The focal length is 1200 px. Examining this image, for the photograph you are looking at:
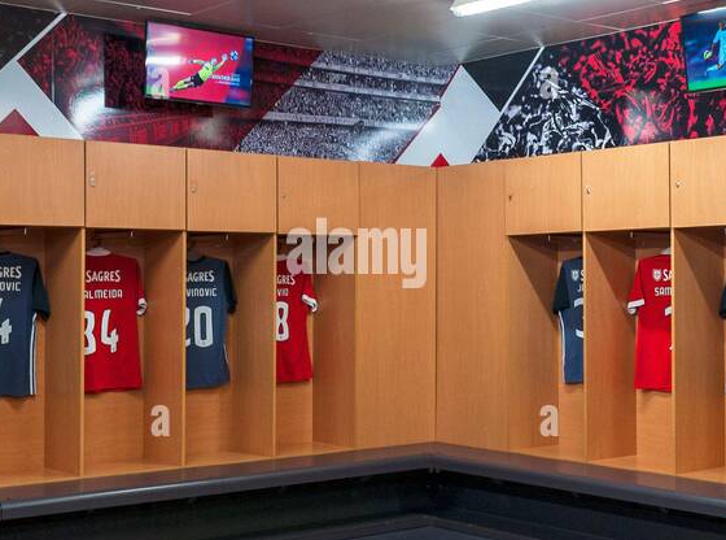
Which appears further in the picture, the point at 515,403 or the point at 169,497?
the point at 515,403

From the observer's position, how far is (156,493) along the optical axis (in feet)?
19.7

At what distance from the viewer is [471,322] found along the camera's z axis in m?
7.82

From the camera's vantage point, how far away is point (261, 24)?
291 inches

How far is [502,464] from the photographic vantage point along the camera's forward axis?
267 inches

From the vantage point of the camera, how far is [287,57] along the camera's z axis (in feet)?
26.2

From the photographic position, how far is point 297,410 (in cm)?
779

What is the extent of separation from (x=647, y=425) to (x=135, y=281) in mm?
3173

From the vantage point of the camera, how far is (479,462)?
6881mm

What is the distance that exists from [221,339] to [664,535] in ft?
9.42

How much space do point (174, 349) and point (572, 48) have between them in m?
3.30

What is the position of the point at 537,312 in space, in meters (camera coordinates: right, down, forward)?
(1.12, 0.27, 7.71)

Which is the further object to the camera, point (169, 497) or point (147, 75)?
point (147, 75)

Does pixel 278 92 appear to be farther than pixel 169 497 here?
Yes

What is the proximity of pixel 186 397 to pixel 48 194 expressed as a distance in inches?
58.0

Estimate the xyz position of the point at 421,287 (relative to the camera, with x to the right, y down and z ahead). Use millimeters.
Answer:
(392, 119, 7980)

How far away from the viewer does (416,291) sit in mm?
7951

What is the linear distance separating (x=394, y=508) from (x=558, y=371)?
4.85 feet

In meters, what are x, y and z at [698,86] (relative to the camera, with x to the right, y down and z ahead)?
(1.98, -1.08, 7.13)

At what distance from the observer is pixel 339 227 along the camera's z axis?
7.65m

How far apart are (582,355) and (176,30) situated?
318 centimetres
